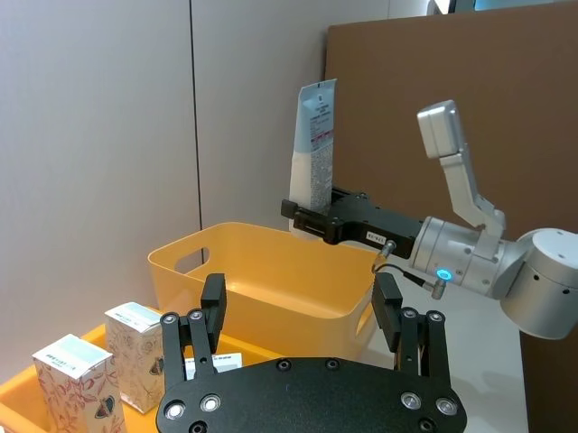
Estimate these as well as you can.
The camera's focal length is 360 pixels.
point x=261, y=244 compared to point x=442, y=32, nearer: point x=261, y=244
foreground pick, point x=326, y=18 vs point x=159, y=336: point x=159, y=336
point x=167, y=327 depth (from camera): 155 millimeters
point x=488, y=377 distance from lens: 460 millimeters
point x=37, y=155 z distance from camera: 374 millimeters
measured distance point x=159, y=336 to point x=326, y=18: 830 millimeters
